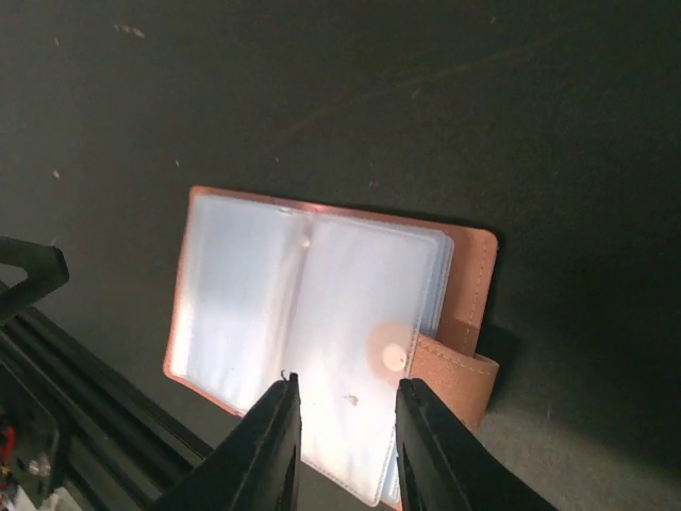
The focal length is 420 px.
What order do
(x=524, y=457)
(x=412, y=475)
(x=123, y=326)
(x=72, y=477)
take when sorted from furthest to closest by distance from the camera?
(x=72, y=477)
(x=123, y=326)
(x=524, y=457)
(x=412, y=475)

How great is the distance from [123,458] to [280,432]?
23.4cm

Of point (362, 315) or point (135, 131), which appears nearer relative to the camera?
point (362, 315)

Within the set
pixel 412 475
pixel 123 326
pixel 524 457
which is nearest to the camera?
pixel 412 475

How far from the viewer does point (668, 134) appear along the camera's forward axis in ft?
0.377

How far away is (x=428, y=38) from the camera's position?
15.7 cm

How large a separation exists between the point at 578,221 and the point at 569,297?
2.3 cm

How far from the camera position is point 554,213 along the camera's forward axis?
0.426ft

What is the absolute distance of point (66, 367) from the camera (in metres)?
0.304

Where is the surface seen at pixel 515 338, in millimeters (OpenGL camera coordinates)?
(58, -26, -135)

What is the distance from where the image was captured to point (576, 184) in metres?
0.127

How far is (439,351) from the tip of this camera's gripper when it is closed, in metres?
0.048

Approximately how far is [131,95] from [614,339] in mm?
295

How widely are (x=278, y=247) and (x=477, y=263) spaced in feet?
0.274

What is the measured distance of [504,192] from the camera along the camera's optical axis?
0.139 meters

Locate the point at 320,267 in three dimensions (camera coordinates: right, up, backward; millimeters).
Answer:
(-6, -4, -166)

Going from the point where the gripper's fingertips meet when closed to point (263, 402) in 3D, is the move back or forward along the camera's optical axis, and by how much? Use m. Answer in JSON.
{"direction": "back", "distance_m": 0.017}

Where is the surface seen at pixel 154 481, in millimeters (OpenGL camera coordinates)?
(-104, -129, -236)

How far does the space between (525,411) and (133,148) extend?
262 mm

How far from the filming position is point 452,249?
142 millimetres

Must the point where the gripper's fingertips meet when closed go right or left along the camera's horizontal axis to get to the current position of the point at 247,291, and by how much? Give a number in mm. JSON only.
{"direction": "left", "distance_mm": 43}

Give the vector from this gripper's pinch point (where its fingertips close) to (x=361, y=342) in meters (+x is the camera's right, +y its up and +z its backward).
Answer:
(0.006, 0.003, -0.054)

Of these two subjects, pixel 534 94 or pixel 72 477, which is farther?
pixel 72 477

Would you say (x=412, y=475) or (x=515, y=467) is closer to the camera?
(x=412, y=475)

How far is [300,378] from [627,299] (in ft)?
0.379

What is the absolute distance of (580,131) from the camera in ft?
0.417

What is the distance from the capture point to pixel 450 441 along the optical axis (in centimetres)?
6.3
